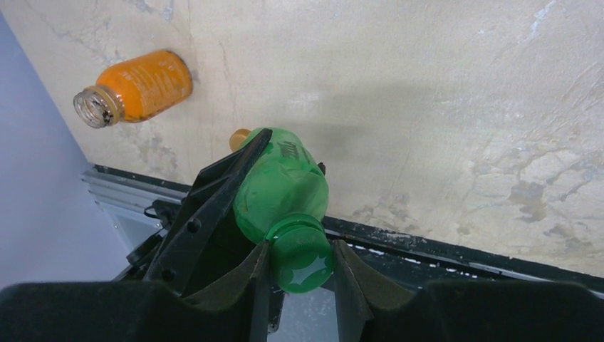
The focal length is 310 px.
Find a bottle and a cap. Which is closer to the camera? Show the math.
Bottle: at (143, 85), depth ≈ 31.4 cm
Cap: at (300, 247), depth ≈ 13.7 cm
Depths: 13.7 < 31.4
Closer to the camera: cap
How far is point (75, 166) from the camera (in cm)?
60.3
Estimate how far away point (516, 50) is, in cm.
22.9
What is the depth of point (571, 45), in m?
0.21
